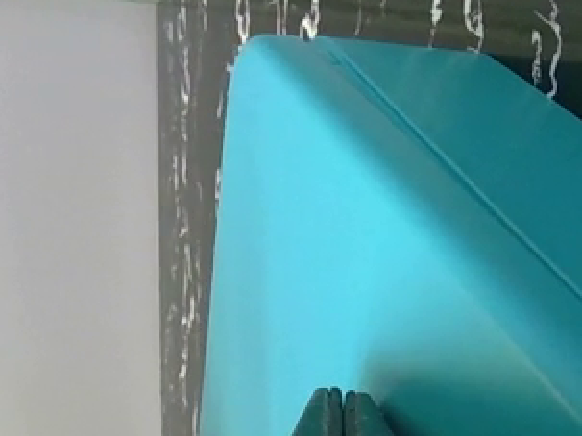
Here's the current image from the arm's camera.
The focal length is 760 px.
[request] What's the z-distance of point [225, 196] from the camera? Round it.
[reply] About 22 cm
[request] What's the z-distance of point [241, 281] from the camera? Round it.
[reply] About 22 cm
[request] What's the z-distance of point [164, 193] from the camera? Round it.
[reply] About 70 cm
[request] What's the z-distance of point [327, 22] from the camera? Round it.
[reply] About 34 cm
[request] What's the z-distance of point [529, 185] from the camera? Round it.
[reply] About 14 cm
